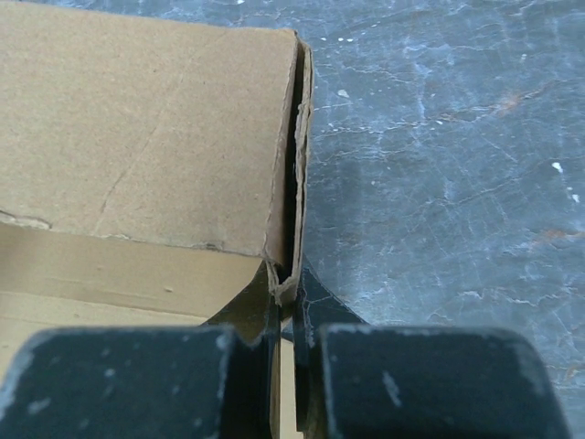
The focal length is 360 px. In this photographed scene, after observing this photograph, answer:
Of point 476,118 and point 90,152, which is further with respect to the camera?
point 476,118

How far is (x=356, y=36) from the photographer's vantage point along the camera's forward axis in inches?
11.05

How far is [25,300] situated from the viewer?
244 mm

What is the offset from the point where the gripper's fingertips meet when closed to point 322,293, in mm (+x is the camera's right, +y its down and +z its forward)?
(10, 3, -50)

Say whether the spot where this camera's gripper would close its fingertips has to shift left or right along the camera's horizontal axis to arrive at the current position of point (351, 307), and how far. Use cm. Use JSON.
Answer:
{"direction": "right", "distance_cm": 4.3}

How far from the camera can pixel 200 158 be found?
0.090 meters

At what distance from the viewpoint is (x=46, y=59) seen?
0.098m

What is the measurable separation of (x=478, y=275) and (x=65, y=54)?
0.254m

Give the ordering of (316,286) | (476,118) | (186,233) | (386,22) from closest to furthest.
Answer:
(186,233)
(316,286)
(476,118)
(386,22)

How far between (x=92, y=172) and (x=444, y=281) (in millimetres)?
227

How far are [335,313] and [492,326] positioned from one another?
0.204m

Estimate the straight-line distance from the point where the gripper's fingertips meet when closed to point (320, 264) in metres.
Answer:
0.111

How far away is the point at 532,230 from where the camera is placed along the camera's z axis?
0.243 meters

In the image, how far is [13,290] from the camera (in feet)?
0.805

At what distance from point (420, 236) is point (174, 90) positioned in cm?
20.4

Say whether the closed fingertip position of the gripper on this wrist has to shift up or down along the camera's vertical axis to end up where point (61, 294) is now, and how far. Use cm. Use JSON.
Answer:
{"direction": "down", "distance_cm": 3.4}

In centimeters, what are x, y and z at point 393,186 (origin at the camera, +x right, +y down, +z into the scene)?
(7.3, -2.5, 25.9)

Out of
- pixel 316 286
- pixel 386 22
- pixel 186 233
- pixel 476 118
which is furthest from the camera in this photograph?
pixel 386 22

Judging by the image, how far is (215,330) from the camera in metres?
0.034

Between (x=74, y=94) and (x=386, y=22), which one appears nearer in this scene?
(x=74, y=94)

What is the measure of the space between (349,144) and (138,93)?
0.193 m

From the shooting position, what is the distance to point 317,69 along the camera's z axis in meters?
0.280

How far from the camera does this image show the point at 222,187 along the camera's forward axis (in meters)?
0.087

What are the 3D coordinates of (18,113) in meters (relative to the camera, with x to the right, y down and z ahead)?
(-0.073, -0.028, 0.094)

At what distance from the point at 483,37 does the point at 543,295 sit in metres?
0.192

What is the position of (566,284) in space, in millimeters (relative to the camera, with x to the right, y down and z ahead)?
(182, 43, 235)

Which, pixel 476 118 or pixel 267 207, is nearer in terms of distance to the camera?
pixel 267 207
